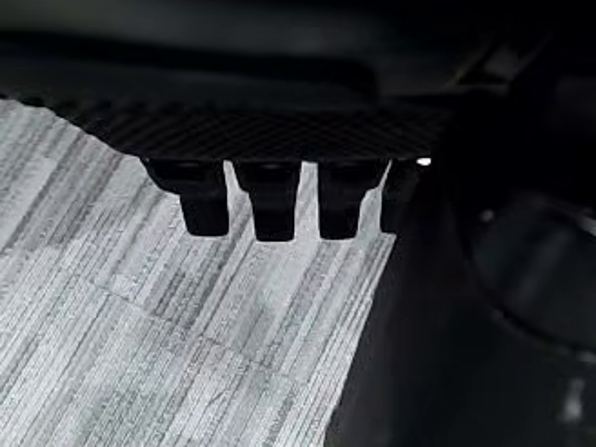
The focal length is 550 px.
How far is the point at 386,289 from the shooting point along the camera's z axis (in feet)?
0.214

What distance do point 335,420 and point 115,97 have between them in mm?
49

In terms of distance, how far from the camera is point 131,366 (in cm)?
61.1

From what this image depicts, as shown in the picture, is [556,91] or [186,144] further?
[186,144]

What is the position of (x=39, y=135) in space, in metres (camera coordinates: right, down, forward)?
(-0.318, -0.104, 0.718)

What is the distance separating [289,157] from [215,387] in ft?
1.825

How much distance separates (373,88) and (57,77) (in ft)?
0.103

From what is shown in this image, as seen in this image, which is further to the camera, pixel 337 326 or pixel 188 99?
pixel 337 326

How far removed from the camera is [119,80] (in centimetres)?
5.8

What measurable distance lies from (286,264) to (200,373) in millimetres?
161

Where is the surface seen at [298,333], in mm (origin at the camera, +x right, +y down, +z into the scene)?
(1, 127, 625)

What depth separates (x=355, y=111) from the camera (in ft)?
0.210

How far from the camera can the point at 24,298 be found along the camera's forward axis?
640mm

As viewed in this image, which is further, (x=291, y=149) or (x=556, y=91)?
(x=291, y=149)

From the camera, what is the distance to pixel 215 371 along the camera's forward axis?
0.608 m

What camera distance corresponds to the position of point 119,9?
0.051m

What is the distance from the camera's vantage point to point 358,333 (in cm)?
62.5

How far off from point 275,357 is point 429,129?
569mm

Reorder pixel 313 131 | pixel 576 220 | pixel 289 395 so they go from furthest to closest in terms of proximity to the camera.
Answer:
pixel 289 395
pixel 313 131
pixel 576 220

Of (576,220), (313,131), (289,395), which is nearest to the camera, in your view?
(576,220)

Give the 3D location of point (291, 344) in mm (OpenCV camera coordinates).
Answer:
(-7, 139, 620)

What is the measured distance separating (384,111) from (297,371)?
57.3cm

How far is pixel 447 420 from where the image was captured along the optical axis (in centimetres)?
5.4
